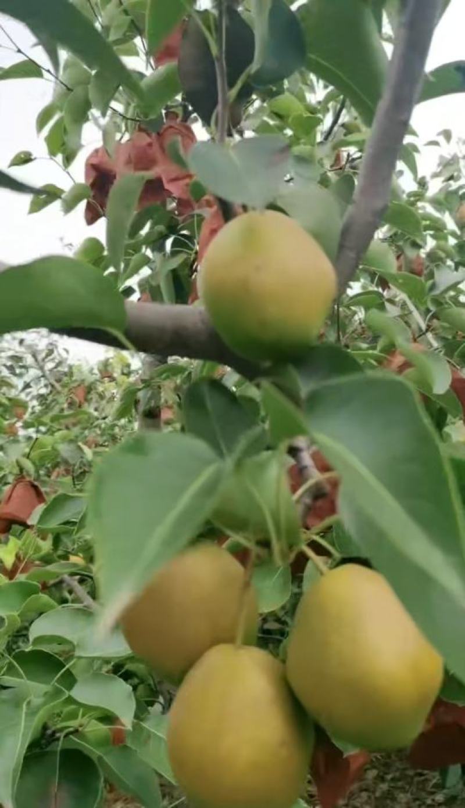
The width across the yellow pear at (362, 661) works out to 2.5 in.
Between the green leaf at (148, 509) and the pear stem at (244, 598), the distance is 5.3 in.
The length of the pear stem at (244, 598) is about 1.9 in.
